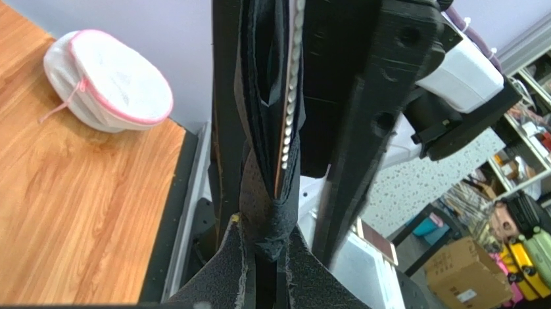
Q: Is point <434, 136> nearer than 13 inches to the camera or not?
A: No.
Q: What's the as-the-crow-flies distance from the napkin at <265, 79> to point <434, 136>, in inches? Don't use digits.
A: Seventeen inches.
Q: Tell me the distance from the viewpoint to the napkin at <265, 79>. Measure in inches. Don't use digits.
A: Four inches.
